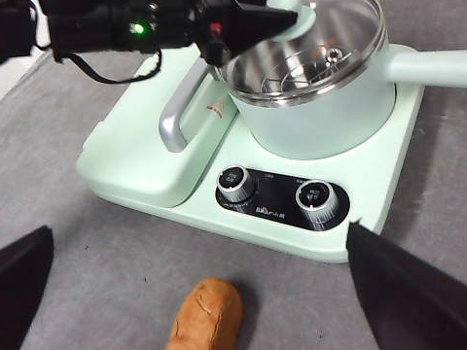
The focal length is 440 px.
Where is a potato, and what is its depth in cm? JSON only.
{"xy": [203, 325], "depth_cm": 37.4}
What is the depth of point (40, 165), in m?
0.721
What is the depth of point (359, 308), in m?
0.375
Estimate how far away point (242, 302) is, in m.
0.423
